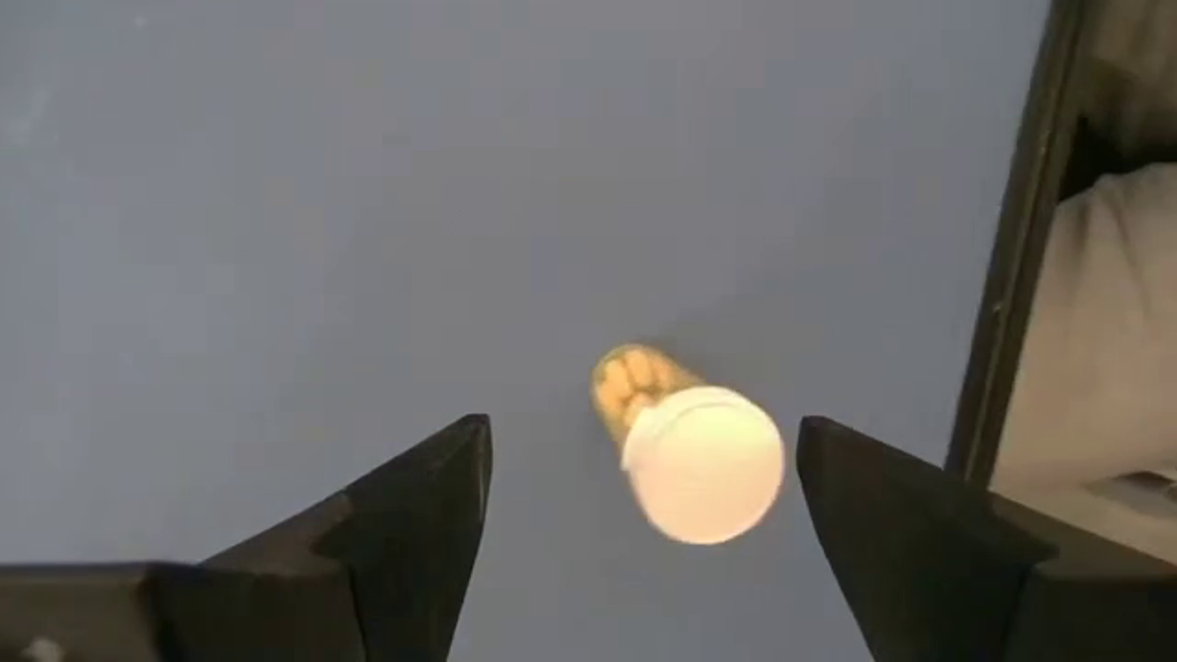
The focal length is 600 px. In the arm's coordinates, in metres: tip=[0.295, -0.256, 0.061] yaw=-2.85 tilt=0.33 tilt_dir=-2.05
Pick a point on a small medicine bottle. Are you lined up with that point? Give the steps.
Small medicine bottle: pixel (690, 458)
Spot straight below the gripper: (648, 440)
Error right in the image ~ 0.006 m
Error up in the image ~ -0.002 m
Image right, in the arm's axes = (cos(yaw), sin(yaw)) = (cos(-2.85), sin(-2.85)) = (-0.958, -0.287)
Image up, in the arm's axes = (-sin(yaw), cos(yaw)) = (0.287, -0.958)
Move = error right * image right + error up * image up = 0.006 * (-0.958, -0.287) + (-0.002) * (0.287, -0.958) = (-0.006, 0.000) m
New position = tip + move = (0.295, -0.256) + (-0.006, 0.000) = (0.289, -0.256) m
Distance to move = sqrt((-0.006)**2 + 0.000**2) = 0.006 m
Lined up (within 0.02 m)? 0.006 < 0.02, so yes
